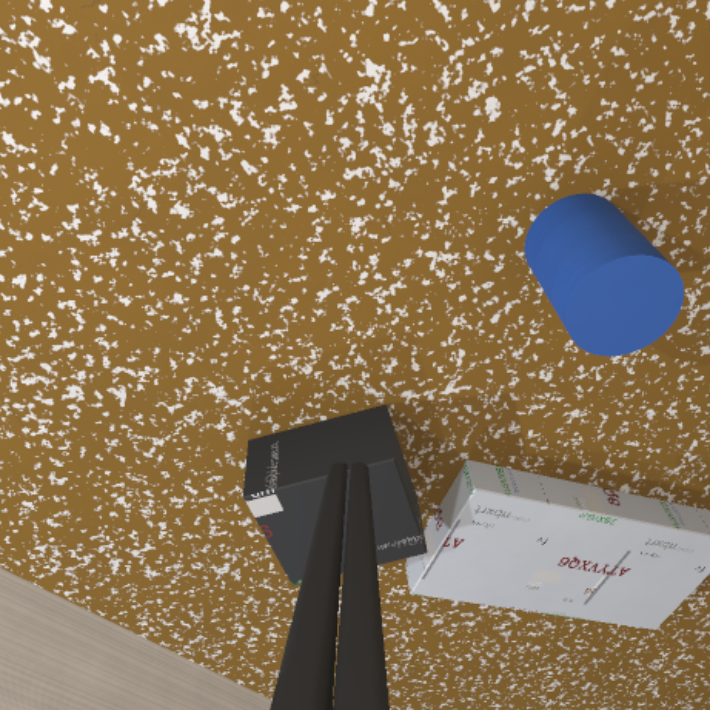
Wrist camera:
sensor-to-point at 251,288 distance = 30.8 cm.
spatial distance the box at 301,478 to the cylinder at 602,276 = 16.9 cm.
the cylinder at 602,276 vs the point at 541,502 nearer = The cylinder at 602,276.
